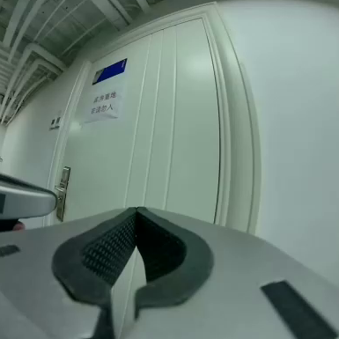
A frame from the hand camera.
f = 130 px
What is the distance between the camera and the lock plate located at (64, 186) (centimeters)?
62.7 cm
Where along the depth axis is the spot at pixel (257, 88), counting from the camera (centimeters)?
34.0 cm
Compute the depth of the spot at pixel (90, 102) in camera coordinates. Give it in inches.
25.6 in
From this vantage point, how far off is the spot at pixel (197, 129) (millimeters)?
426 mm
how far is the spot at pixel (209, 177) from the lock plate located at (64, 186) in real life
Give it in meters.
0.752 m
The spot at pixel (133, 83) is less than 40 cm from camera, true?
No
